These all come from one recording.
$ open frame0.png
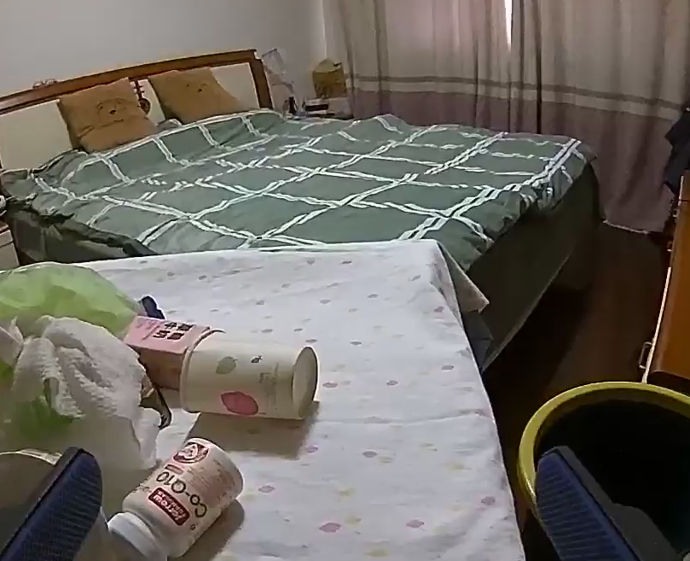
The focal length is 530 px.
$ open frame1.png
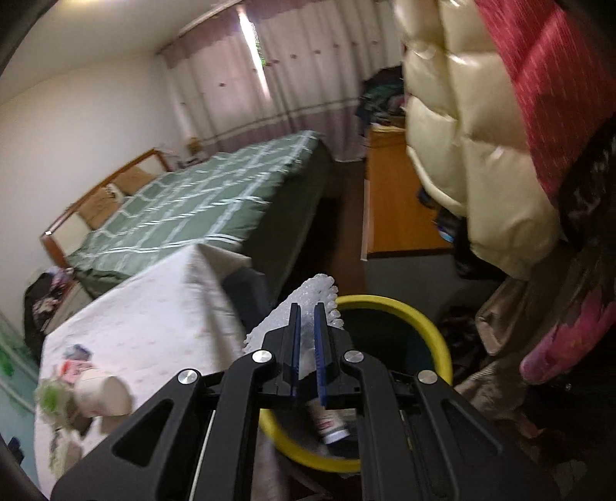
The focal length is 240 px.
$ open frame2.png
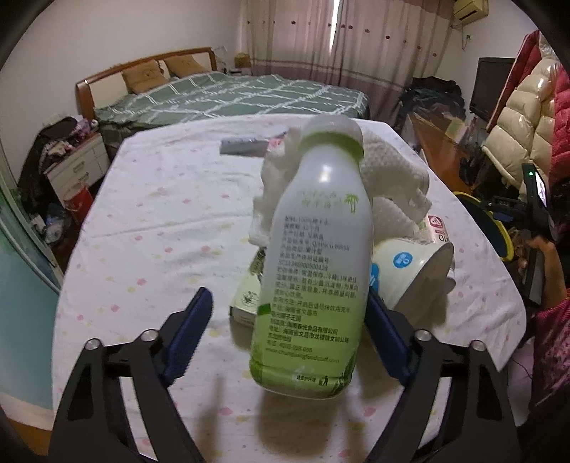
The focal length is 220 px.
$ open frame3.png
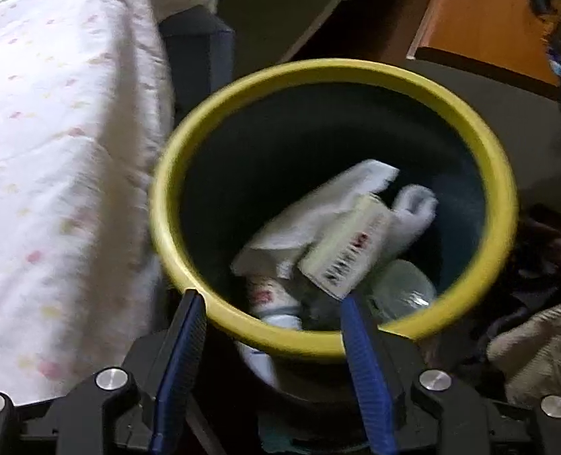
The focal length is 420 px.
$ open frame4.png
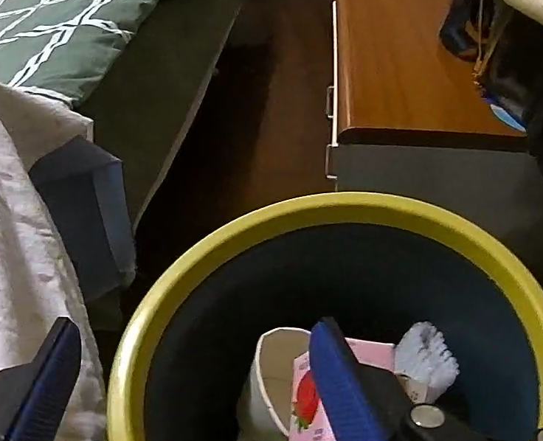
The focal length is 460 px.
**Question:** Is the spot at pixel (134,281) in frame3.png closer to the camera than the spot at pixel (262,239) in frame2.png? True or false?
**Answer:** False

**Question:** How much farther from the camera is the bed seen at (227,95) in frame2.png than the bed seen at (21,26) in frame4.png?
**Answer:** 0.39 metres

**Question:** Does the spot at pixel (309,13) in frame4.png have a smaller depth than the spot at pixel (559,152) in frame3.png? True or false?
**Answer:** False

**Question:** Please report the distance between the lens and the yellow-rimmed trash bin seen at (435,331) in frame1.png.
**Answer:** Approx. 0.25 metres

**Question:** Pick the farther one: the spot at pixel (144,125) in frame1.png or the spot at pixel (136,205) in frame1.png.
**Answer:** The spot at pixel (144,125) in frame1.png

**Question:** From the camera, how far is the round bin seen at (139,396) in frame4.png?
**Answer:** Approx. 0.20 metres

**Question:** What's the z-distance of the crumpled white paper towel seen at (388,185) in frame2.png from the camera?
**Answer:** Approx. 0.14 metres

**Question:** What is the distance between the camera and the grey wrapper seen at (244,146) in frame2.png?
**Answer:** Approx. 0.34 metres

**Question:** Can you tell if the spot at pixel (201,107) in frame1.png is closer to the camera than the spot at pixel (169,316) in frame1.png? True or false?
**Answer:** False

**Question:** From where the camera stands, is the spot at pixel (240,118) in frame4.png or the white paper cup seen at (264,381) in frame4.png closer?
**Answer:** The white paper cup seen at (264,381) in frame4.png

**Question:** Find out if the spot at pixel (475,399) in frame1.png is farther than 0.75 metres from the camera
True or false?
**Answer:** False

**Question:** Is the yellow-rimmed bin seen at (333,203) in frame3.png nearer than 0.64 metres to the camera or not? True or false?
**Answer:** True

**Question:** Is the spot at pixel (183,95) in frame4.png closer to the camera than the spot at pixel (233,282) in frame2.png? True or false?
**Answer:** False

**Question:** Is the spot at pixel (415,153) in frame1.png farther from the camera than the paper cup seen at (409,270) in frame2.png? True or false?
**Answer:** True

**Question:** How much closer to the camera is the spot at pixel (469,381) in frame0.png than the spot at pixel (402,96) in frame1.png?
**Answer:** 1.06 metres

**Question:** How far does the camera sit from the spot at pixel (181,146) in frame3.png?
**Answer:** Approx. 0.28 metres

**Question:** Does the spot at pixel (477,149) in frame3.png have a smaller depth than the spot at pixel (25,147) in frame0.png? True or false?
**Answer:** True

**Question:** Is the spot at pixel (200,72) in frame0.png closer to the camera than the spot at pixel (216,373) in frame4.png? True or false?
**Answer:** False

